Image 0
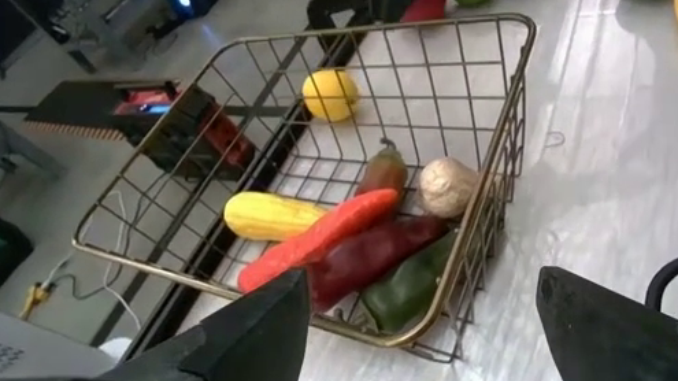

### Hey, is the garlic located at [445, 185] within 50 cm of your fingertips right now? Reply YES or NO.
YES.

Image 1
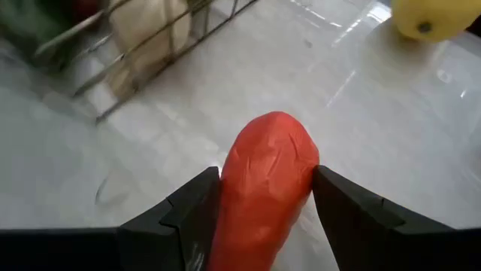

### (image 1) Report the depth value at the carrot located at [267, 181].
9.8 cm.

